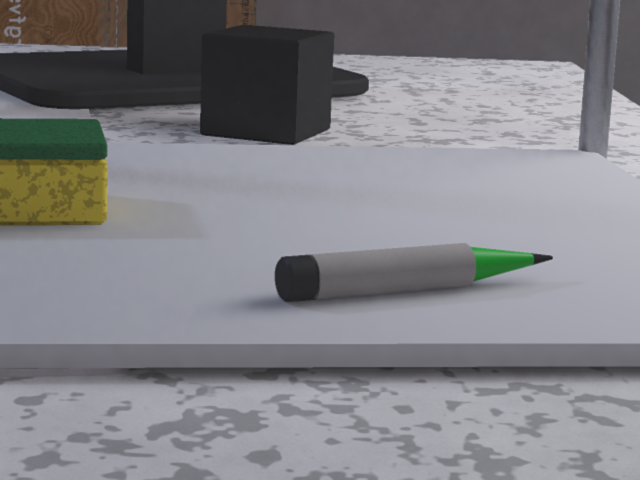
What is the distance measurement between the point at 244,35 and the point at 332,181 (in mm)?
161

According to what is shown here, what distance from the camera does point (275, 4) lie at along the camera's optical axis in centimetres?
473.6

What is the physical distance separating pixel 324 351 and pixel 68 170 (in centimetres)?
16.3

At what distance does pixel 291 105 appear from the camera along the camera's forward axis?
2.657 feet

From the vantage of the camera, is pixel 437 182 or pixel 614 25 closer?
pixel 437 182

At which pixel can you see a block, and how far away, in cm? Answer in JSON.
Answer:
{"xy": [266, 83], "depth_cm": 81.2}

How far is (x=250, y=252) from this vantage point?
0.557 metres

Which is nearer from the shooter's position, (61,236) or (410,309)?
(410,309)

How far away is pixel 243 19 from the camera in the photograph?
337.1 centimetres

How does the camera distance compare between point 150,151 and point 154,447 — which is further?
point 150,151

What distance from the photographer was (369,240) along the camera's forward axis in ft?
1.908

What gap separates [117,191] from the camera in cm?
64.6

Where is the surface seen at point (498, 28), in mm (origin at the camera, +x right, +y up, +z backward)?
(489, 579, -4348)

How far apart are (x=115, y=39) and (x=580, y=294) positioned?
1.702 meters

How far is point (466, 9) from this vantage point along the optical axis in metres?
4.391

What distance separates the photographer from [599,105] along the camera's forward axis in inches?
30.27

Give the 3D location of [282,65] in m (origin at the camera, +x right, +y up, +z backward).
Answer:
(-0.019, 0.089, -0.807)

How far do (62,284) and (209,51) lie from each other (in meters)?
0.332
